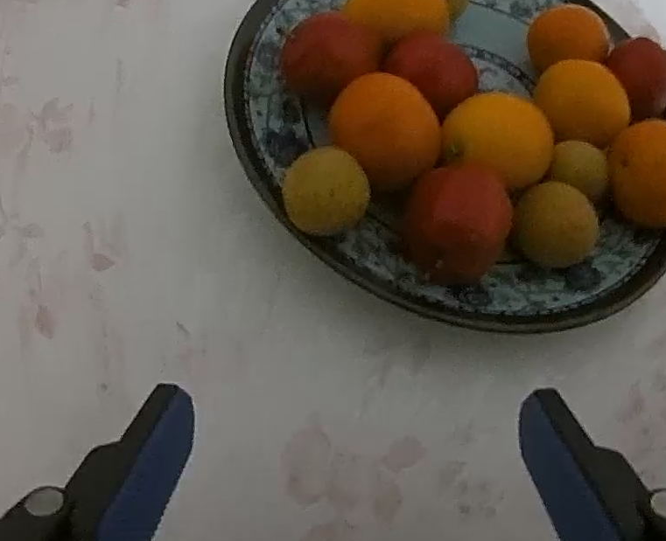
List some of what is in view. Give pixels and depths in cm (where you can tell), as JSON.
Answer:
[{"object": "blue patterned plate", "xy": [279, 172]}, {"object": "white flowered cloth", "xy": [69, 225], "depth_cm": 16.1}, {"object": "small yellow fruit", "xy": [325, 190], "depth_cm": 13.6}]

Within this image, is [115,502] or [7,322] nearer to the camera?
[115,502]

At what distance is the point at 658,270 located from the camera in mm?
149

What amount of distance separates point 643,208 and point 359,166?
0.094 meters

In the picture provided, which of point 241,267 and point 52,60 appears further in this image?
point 52,60

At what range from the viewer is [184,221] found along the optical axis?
16.5cm

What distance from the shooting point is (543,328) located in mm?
140

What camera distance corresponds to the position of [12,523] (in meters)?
0.066

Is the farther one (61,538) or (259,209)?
(259,209)

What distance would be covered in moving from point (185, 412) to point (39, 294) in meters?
0.078

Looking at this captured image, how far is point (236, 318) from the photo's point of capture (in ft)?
0.508

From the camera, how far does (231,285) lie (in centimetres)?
15.8

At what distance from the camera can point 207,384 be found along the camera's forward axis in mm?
147

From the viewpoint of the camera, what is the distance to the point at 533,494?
141 mm

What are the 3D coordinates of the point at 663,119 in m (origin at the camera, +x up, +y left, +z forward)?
(0.060, -0.133, 0.179)

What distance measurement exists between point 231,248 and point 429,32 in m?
0.098

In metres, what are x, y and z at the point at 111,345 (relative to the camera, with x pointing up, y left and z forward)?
(-0.023, 0.066, 0.148)

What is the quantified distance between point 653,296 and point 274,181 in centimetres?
13.8
